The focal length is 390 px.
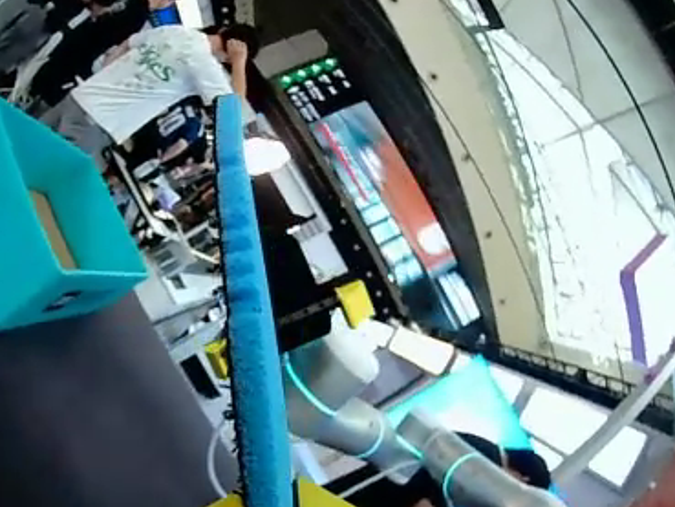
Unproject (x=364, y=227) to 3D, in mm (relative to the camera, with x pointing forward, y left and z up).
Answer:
(6959, -494, 466)

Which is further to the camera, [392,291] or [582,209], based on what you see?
[392,291]

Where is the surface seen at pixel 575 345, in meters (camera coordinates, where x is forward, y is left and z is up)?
(4.915, -3.615, -1.147)

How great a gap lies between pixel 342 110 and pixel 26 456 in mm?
7295

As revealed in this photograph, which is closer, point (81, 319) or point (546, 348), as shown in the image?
point (81, 319)

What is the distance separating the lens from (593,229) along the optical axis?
4.40 metres

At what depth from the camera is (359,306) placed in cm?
25.9

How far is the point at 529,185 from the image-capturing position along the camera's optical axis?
529.2 cm

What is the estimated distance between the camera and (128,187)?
1.88 metres

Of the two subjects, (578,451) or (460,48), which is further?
(460,48)

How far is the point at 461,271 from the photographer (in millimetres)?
6793

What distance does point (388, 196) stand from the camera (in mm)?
6962

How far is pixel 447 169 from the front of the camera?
6133mm

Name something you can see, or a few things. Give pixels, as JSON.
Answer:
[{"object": "insole", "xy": [249, 341]}]

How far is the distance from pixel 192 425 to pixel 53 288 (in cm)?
61.0

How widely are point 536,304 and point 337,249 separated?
3.62 m

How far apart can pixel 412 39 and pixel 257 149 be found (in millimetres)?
2936

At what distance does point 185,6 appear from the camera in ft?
19.96
